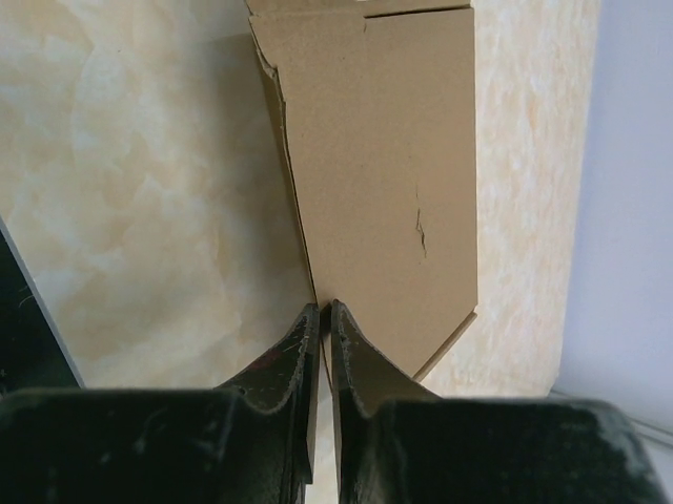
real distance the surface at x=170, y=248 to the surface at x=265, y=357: 0.085 m
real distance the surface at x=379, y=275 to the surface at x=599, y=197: 0.633 m
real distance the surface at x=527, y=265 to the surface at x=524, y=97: 0.207 m
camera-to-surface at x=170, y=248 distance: 0.159 m
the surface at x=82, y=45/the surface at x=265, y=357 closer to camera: the surface at x=265, y=357
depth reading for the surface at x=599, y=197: 0.652 m
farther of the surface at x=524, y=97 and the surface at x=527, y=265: the surface at x=527, y=265
